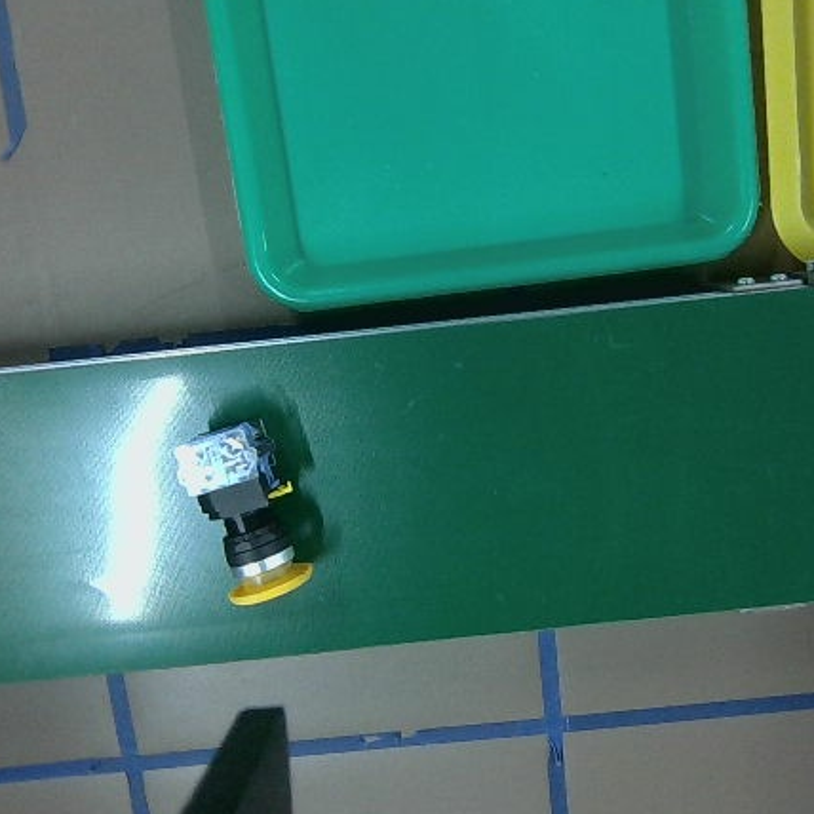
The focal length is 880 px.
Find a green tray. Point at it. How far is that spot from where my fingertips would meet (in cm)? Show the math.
Where the fingertips would meet: at (549, 721), depth: about 16.0 cm
Green tray: at (457, 118), depth: about 44.6 cm
Forward = object depth - fingertip depth = 44.6 - 16.0 = 28.6 cm
Right of the fingertips: about -2.6 cm
Down from the fingertips: about -20.1 cm
Distance = sqrt(forward^2 + right^2 + down^2) = sqrt(28.6^2 + (-2.6)^2 + (-20.1)^2) = 35.1 cm
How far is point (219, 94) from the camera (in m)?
0.425
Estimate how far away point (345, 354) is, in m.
0.401
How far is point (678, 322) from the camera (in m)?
0.396
